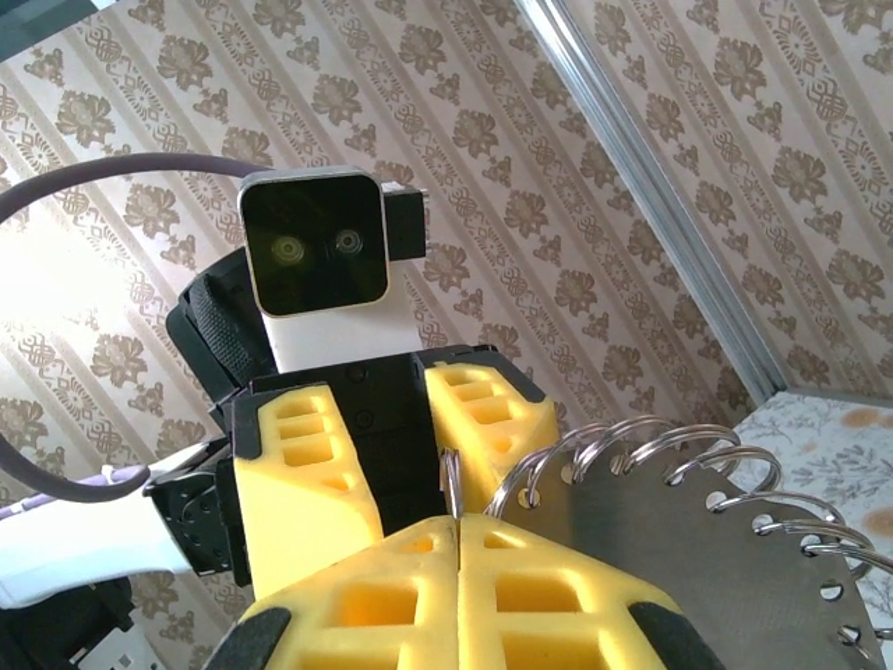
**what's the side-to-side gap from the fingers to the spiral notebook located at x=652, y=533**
4.4 centimetres to the right

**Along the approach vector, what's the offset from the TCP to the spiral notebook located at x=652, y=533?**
roughly 2.0 centimetres

